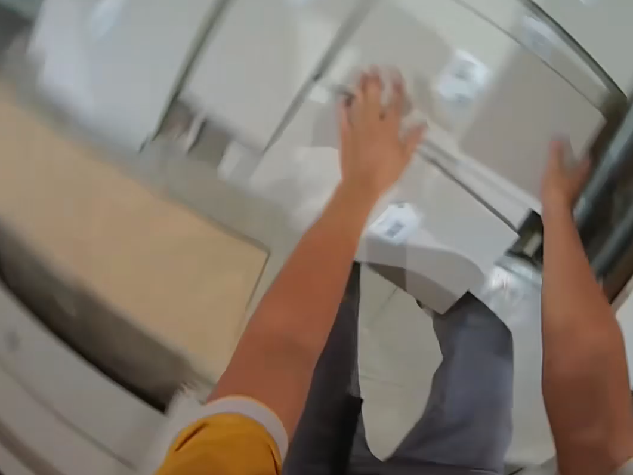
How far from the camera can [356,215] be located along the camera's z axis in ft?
1.541

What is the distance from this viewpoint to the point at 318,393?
1.540 ft

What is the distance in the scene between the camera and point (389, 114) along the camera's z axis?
0.502 meters

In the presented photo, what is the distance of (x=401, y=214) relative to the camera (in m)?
0.615

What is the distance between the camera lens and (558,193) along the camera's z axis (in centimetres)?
44.1

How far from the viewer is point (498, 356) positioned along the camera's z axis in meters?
0.548

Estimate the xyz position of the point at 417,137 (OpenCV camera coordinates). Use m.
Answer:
(0.145, -0.145, 0.504)

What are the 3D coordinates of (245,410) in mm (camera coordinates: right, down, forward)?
(-59, 136, 264)

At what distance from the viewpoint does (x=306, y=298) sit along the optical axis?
384 mm

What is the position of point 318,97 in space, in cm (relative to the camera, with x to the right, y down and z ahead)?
(-0.1, -21.6, 54.4)

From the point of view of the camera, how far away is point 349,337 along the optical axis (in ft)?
1.877

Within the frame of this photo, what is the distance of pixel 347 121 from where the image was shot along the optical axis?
1.719ft

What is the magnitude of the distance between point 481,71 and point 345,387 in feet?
1.717
